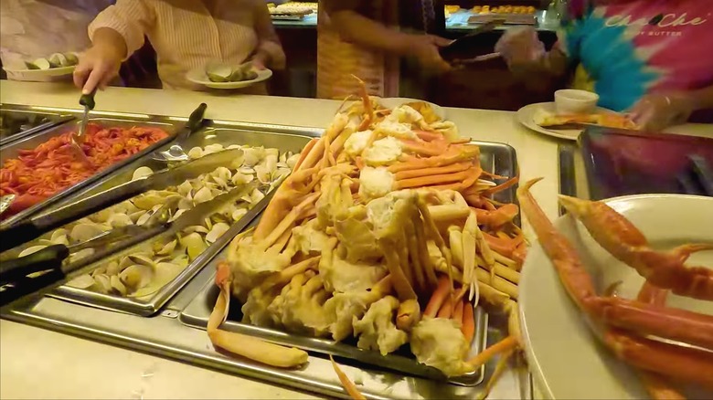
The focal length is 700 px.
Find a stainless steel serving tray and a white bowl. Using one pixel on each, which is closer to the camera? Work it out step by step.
Stainless steel serving tray: at (352, 352), depth ≈ 89.1 cm
White bowl: at (575, 101), depth ≈ 151.2 cm
Compare the depths: 89.1 < 151.2
Closer: stainless steel serving tray
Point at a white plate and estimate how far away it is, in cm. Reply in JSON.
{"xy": [548, 108], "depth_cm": 160.3}
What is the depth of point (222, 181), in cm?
134.9
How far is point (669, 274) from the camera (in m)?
0.778
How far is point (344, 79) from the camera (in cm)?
210.2
